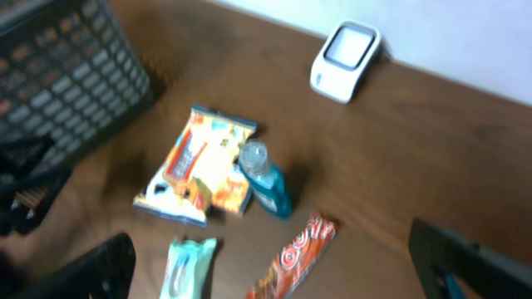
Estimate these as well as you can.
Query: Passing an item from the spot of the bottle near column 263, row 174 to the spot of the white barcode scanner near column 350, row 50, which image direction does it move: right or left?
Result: Right
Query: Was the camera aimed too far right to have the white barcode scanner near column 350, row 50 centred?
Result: No
